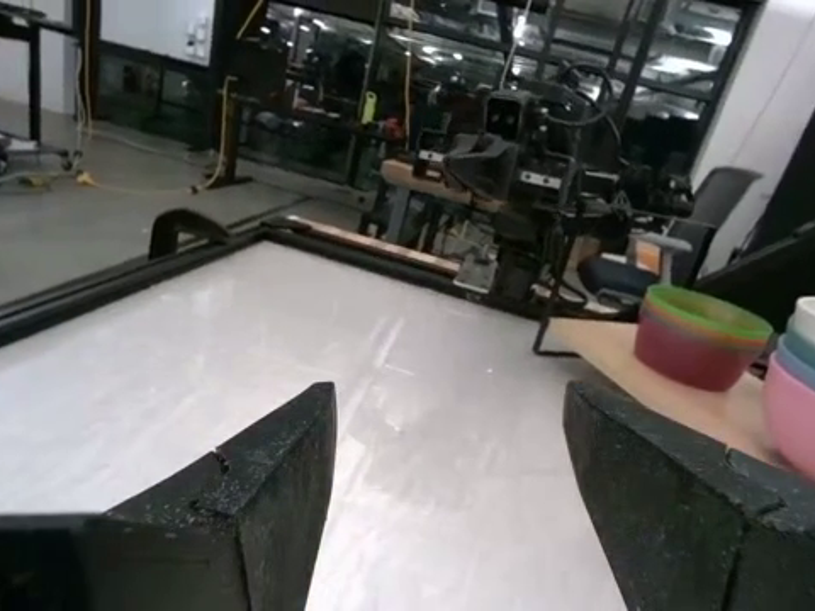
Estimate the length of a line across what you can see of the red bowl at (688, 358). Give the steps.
Actual size ≈ 5.4 cm
Edges: (685, 385), (700, 334)
Apparent size = √((700 − 685)² + (385 − 334)²) = 53 px
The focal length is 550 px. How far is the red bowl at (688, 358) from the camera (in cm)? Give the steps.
Depth = focal length × actual size / apparent size = 550 × 5.4 / 53 = 56.0 cm
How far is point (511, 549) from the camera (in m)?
0.340
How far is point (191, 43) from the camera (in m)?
4.557
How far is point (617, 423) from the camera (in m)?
0.085
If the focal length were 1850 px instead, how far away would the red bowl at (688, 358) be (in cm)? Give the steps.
Depth = focal length × actual size / apparent size = 1850 × 5.4 / 53 = 188.5 cm
